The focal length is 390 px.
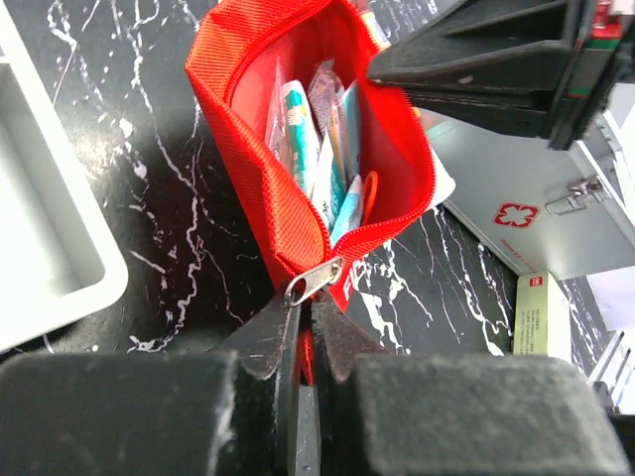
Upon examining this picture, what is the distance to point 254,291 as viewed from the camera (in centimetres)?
20.4

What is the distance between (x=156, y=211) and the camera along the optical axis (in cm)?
18.1

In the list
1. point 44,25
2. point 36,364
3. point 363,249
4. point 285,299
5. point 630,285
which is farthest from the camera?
point 630,285

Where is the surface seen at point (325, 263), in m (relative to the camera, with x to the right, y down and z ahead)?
(0.005, 0.007, 0.126)

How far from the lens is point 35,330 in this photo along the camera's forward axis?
4.35 inches

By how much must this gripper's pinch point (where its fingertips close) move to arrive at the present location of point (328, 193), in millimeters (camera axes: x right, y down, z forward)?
(9, -38, 9)

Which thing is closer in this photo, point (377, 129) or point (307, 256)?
point (307, 256)

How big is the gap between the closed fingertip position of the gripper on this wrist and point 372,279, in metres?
0.13

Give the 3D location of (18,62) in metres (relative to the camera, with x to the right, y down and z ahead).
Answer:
(-0.097, -0.059, 0.128)

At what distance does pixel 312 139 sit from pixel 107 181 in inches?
3.63

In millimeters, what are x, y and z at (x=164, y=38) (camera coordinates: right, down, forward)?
(-81, -112, 213)

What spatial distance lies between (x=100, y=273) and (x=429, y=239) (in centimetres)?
26.7

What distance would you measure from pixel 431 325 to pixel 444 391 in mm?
284

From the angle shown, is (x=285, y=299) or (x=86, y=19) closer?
(x=285, y=299)

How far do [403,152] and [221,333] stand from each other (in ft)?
0.39

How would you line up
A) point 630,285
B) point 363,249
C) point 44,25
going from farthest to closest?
point 630,285
point 44,25
point 363,249

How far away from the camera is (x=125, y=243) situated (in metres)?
0.17

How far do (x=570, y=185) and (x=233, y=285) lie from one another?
27.6 centimetres

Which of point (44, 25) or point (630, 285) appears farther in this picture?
point (630, 285)

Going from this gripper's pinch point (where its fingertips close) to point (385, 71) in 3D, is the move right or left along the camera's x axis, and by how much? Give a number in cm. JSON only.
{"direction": "right", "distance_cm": 3.5}

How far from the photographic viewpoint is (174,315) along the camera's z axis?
6.80 inches

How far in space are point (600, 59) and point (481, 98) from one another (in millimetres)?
45

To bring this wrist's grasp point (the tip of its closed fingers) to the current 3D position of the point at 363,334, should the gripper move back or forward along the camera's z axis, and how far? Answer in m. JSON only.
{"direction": "back", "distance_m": 0.057}

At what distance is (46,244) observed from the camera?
146 mm

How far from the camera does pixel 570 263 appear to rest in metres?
0.39

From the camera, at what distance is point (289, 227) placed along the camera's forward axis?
126 mm

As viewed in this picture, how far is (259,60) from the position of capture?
0.17 meters
